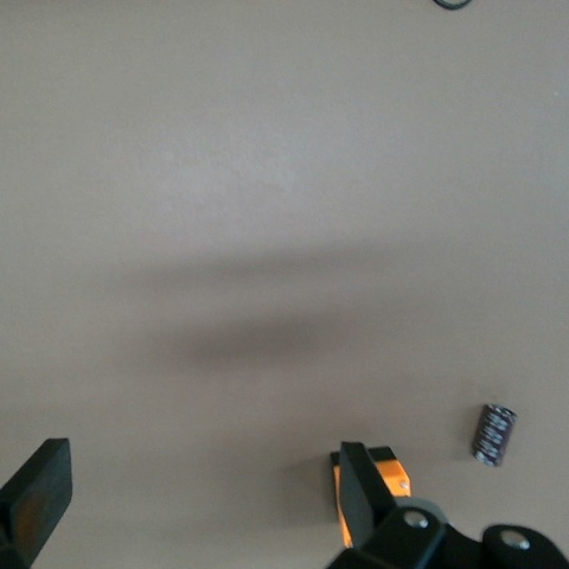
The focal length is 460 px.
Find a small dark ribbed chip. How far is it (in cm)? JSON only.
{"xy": [497, 435], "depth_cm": 49.5}
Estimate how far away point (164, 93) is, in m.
0.469
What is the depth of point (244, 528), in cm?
55.1
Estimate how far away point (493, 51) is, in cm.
45.4
